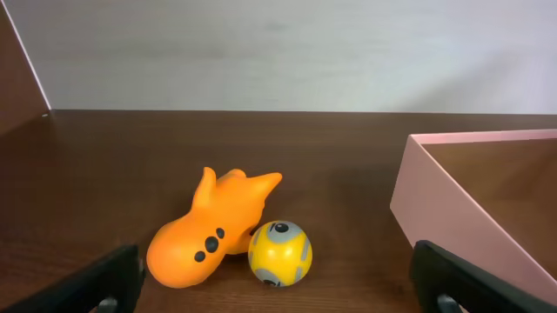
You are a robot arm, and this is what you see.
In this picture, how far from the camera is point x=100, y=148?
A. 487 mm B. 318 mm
A
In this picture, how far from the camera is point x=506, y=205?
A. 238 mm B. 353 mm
B
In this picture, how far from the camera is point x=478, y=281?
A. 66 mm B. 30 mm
A
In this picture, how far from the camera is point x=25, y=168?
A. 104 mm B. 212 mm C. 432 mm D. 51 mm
C
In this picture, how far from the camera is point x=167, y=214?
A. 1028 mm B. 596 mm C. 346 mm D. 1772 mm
C
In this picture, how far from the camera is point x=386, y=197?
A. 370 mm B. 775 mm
A
